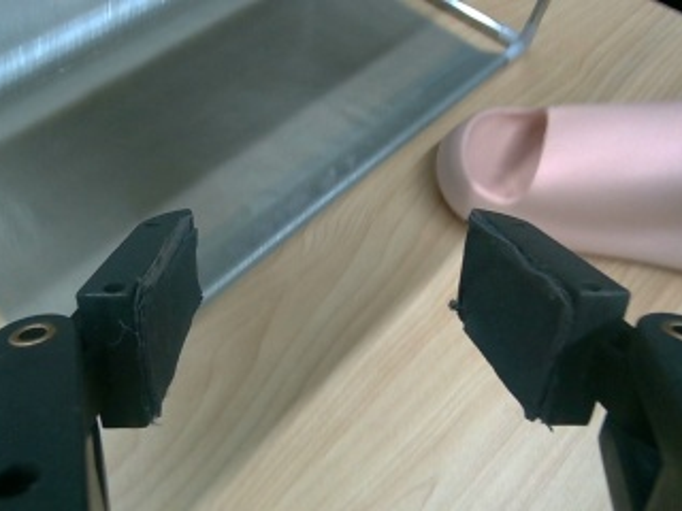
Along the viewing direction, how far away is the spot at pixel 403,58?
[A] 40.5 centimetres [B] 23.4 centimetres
A

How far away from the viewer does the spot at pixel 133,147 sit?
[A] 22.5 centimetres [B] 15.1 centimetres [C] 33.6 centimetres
C

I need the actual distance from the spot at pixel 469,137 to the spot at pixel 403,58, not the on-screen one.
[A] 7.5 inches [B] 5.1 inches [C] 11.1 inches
B

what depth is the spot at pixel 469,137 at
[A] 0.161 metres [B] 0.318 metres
B

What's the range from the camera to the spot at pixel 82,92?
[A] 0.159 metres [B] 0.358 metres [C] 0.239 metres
B

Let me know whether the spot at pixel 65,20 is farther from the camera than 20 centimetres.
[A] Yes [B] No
A

